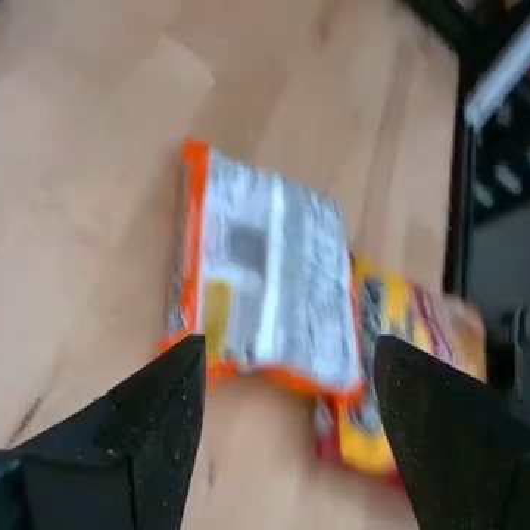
> What depth would a depth sensor at the camera report for the orange-white packet at (261,292)? Roughly is fine.
9 in
> is it lined up with the orange-white packet at (261,292) within 1 in or not
Return a boolean.
false
